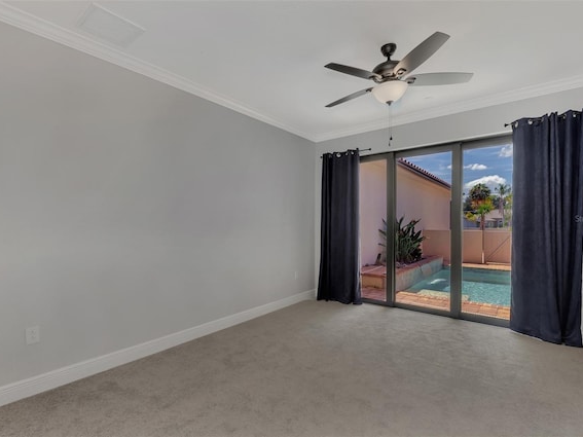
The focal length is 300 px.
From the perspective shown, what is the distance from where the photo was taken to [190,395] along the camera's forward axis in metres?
2.10

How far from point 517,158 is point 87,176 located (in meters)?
4.19

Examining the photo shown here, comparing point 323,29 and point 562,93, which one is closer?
point 323,29

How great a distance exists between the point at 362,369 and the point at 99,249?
2.37 metres

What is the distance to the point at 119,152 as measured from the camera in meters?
2.56

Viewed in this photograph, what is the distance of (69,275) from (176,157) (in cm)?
138

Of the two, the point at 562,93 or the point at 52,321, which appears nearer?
the point at 52,321

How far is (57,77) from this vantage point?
221 centimetres

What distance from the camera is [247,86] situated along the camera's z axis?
3.19m

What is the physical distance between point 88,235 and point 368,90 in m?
2.54

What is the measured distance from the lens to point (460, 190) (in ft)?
12.8

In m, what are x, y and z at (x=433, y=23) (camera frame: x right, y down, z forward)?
(1.02, -1.40, 2.21)

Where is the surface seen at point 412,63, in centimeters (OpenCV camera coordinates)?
(84, -108, 214)

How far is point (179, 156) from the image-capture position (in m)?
3.01

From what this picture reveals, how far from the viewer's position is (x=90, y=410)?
6.25 feet

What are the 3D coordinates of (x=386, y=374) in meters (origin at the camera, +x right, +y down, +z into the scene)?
(0.75, 1.24, 2.42)

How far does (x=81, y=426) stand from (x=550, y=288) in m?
4.09

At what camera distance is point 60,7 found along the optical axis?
6.52 ft

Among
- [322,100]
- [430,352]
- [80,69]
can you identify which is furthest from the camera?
[322,100]

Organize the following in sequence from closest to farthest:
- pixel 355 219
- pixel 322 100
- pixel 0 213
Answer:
pixel 0 213 < pixel 322 100 < pixel 355 219

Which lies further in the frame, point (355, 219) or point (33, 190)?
point (355, 219)

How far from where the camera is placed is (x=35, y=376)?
2.09 metres

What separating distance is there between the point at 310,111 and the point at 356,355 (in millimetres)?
2884
